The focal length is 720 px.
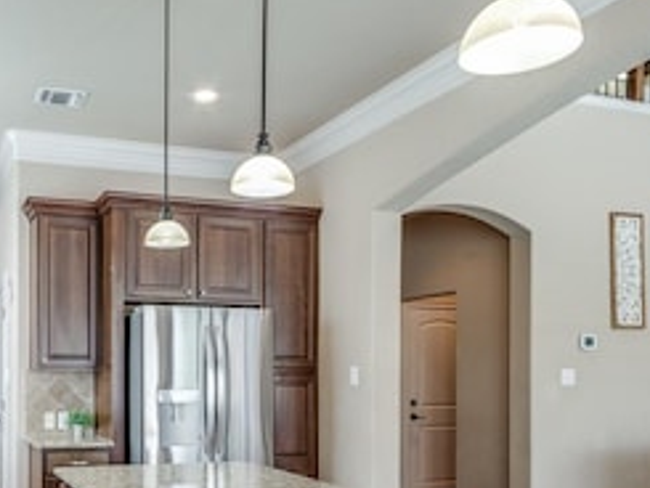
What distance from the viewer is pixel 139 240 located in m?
4.66

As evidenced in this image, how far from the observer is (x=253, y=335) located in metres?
4.77

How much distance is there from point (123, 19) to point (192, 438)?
98.1 inches

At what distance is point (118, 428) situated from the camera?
4307 millimetres

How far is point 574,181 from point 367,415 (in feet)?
8.04

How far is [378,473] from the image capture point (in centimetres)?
478

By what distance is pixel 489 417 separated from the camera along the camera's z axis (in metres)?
6.17

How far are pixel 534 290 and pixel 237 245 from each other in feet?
7.16

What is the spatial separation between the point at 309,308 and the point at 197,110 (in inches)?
63.5

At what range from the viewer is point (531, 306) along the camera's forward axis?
5695 millimetres

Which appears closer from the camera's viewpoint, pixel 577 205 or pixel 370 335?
pixel 370 335

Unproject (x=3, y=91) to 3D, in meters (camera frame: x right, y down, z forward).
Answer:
(-1.88, -0.91, 4.07)

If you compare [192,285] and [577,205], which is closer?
[192,285]

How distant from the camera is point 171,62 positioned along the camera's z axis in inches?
156

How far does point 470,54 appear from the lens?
2.00 m

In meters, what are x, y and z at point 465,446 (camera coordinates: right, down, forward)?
(1.13, 1.74, 6.37)

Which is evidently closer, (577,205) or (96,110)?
(96,110)

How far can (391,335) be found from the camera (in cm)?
490

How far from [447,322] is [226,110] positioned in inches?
163

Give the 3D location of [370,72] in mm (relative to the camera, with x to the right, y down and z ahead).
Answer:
(184, -920, 4409)

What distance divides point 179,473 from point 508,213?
3615 millimetres
